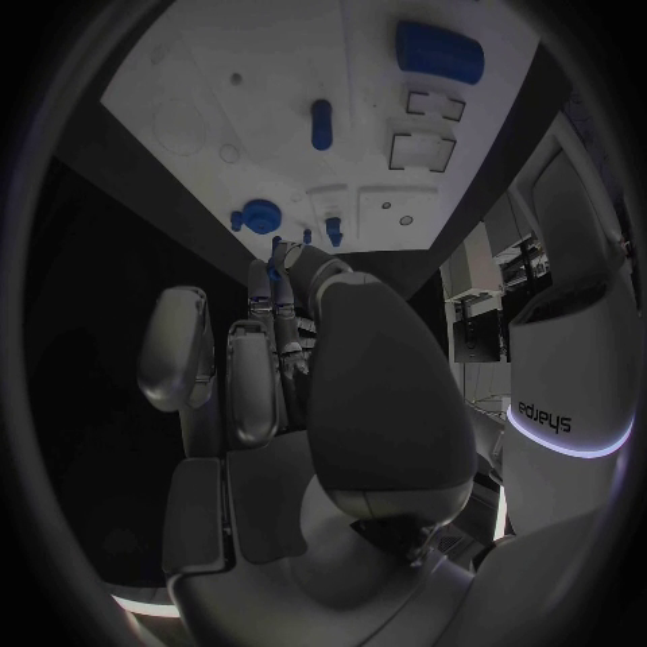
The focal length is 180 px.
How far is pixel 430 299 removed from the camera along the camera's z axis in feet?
4.05

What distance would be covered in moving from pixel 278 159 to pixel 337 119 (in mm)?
78

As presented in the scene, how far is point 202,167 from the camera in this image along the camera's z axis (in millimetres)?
159

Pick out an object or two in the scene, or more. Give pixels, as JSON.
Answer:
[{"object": "small blue peg", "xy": [275, 264]}]

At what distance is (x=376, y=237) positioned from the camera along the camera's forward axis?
309 mm

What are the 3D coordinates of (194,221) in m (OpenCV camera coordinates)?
(-0.208, -0.136, 0.243)

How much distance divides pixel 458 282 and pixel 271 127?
61.60 inches

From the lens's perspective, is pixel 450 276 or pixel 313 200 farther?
pixel 450 276

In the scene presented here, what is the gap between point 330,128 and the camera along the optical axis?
0.11 meters

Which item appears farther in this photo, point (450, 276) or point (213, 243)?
point (450, 276)

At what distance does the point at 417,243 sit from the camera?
318 mm

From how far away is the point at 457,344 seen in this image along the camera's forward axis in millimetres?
1369

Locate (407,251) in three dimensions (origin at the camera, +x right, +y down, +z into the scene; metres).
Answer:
(0.194, -0.126, 0.358)

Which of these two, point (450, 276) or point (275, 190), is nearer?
point (275, 190)

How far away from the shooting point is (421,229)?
278 millimetres

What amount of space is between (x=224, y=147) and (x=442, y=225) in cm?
34.4

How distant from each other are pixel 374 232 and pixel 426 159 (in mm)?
154

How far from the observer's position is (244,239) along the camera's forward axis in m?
0.31
